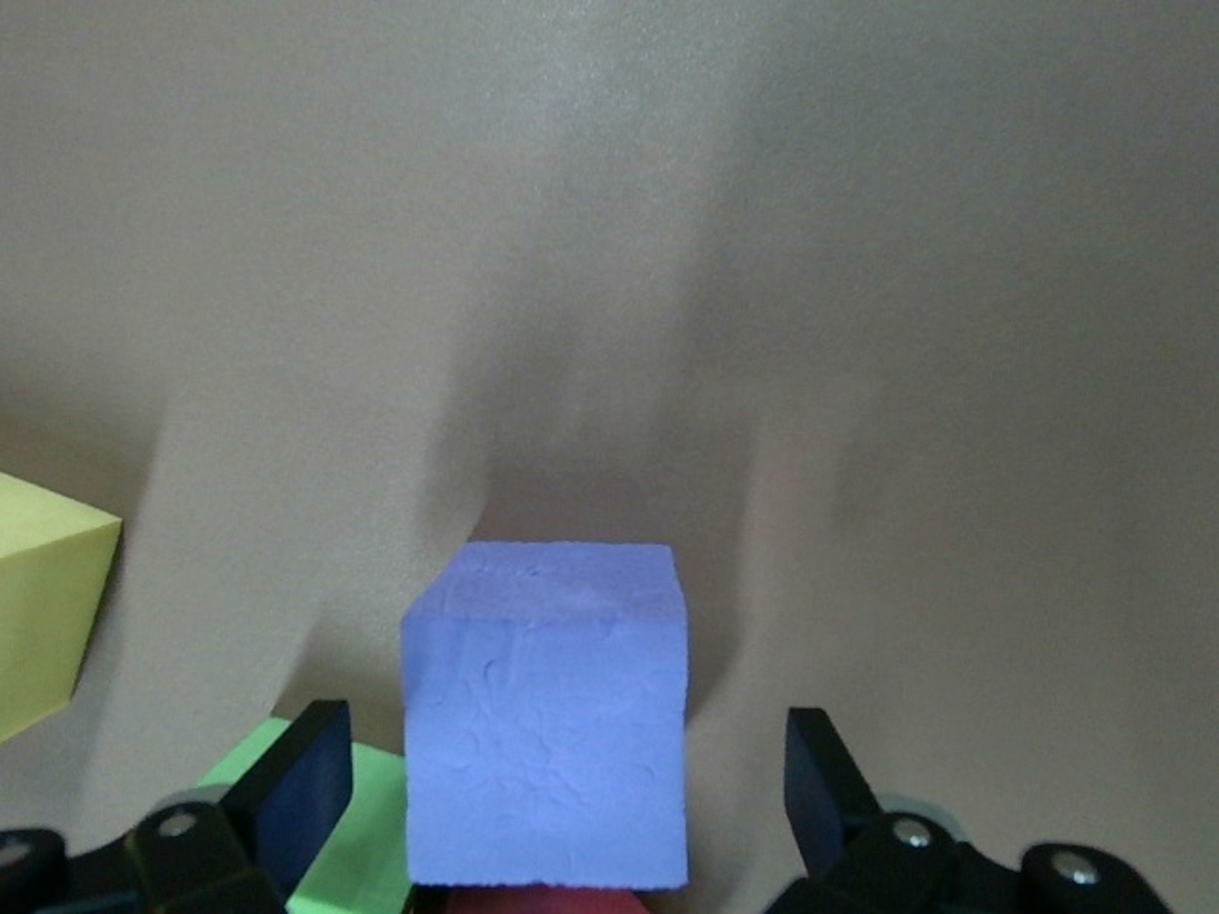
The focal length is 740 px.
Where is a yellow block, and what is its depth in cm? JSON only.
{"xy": [58, 541], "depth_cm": 18.5}
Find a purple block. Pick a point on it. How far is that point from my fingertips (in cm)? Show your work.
Where the fingertips would meet: at (569, 744), depth: about 16.4 cm
Purple block: at (543, 648), depth: about 14.8 cm
Ahead = object depth - fingertip depth = 14.8 - 16.4 = -1.6 cm
Right of the fingertips: about -0.4 cm
Down from the fingertips: about -2.6 cm
Straight-line distance = sqrt(ahead^2 + right^2 + down^2) = sqrt((-1.6)^2 + (-0.4)^2 + (-2.6)^2) = 3.1 cm
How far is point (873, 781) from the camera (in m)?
0.21
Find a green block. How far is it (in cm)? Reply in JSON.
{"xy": [357, 874], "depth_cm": 16.7}
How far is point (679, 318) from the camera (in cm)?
19.6
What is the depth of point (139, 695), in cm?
21.5
